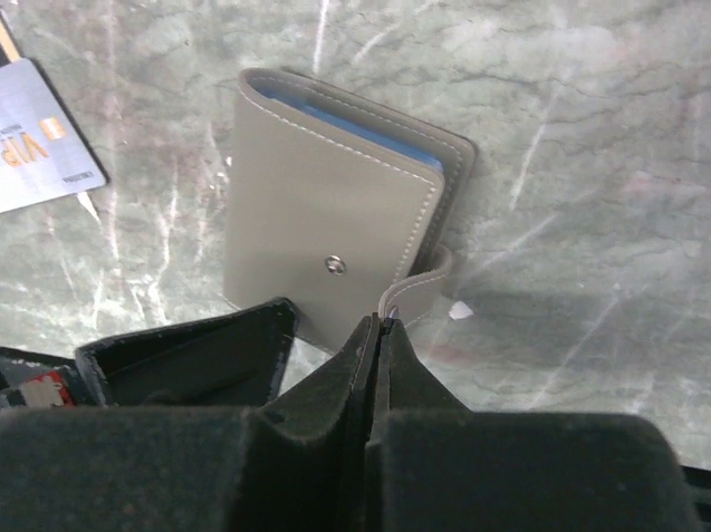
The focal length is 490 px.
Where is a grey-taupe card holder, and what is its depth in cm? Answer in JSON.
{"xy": [340, 201], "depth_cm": 16.2}
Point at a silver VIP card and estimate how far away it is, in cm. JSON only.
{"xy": [2, 131], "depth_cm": 20.9}
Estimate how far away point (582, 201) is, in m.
0.16
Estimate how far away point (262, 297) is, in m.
0.20
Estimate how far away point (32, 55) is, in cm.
18.7
